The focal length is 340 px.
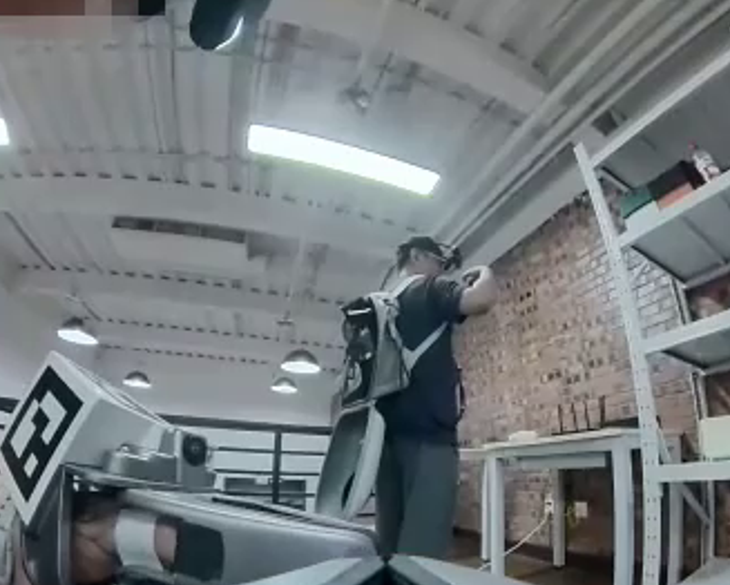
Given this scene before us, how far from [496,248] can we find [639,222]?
1825 millimetres

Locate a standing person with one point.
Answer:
(409,391)

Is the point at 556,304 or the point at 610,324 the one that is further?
the point at 556,304

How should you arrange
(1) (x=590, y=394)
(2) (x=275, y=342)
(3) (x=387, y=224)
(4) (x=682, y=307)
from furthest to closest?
(2) (x=275, y=342) → (3) (x=387, y=224) → (1) (x=590, y=394) → (4) (x=682, y=307)

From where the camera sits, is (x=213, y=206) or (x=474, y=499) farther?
(x=213, y=206)

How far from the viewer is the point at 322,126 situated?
2417mm

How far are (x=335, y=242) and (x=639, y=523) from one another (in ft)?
9.89

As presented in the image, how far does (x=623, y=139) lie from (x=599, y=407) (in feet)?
4.54

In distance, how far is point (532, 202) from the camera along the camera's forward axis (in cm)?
250.6

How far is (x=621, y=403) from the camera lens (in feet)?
4.79

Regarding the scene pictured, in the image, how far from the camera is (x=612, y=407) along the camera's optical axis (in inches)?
59.14

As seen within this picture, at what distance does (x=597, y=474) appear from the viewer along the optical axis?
1401 millimetres

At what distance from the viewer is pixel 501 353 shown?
8.307 feet

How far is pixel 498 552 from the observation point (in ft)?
4.27

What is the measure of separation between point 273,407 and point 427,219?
3.29 metres

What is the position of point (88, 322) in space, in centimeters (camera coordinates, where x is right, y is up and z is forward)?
(-402.8, -19.1, 426.7)

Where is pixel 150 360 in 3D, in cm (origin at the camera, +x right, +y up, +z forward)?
(-321.3, -84.9, 457.2)

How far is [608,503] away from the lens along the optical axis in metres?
1.26
